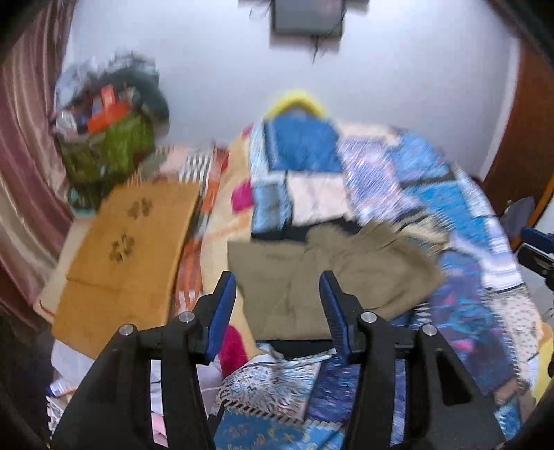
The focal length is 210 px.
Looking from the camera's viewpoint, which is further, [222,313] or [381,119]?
[381,119]

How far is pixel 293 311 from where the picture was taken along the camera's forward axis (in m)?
0.280

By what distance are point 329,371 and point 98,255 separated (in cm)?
54.6

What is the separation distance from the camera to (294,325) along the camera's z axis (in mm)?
265

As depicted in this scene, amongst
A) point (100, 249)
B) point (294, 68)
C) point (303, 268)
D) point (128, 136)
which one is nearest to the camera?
point (303, 268)

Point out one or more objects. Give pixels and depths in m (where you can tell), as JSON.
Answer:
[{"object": "patterned blue patchwork bedspread", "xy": [461, 207], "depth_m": 0.449}, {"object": "striped curtain", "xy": [23, 155]}]

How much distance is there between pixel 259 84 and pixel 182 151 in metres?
0.708

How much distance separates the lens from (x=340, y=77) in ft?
3.507

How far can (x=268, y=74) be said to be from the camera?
106.4 centimetres

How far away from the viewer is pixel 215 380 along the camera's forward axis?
0.235 m

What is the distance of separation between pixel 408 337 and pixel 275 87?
138.2 centimetres

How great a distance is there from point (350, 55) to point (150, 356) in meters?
1.490

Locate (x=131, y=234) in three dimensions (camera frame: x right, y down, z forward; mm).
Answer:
(-359, 27, 432)

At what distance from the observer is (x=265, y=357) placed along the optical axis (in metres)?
0.251

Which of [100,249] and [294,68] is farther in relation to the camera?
[294,68]

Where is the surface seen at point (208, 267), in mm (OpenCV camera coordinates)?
(-125, 79, 363)

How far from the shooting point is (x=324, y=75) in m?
1.069

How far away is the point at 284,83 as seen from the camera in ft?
3.631
